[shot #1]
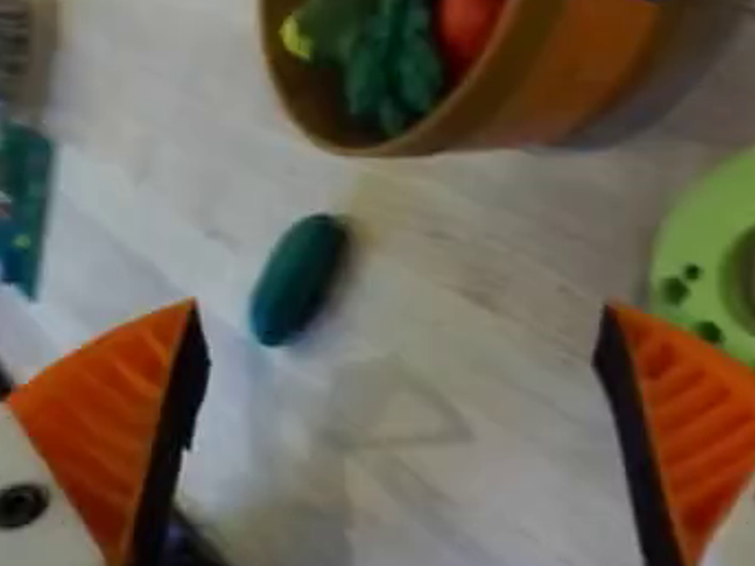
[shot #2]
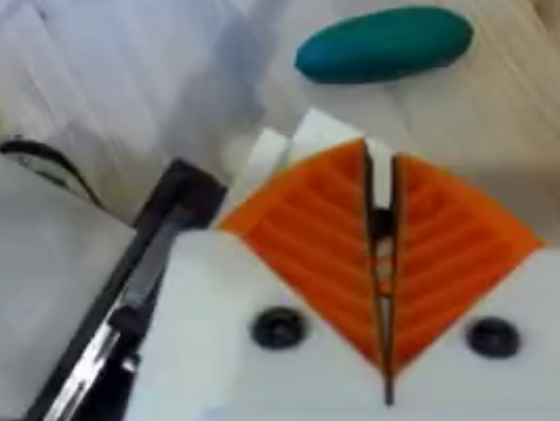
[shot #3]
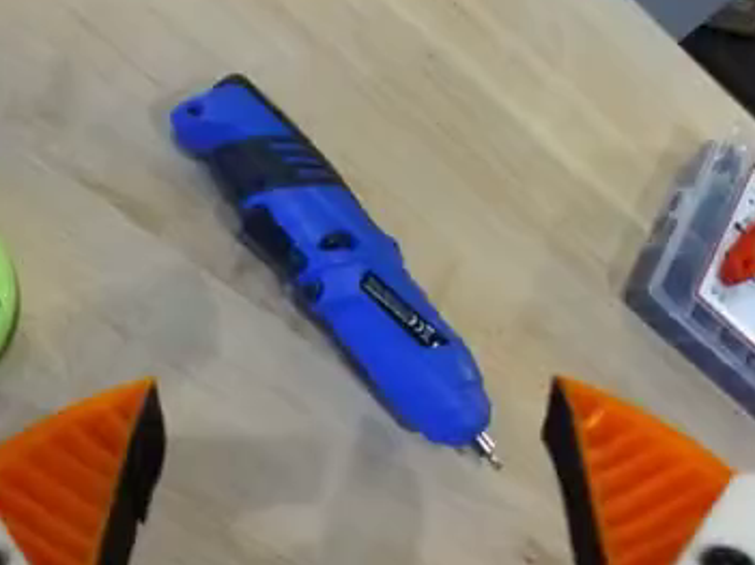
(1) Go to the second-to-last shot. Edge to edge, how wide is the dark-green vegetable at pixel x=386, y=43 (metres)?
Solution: 0.036
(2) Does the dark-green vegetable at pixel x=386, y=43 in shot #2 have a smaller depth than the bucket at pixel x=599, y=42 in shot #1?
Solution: no
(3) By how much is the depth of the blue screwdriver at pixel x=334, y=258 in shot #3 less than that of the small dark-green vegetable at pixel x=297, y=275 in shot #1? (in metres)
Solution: 0.077
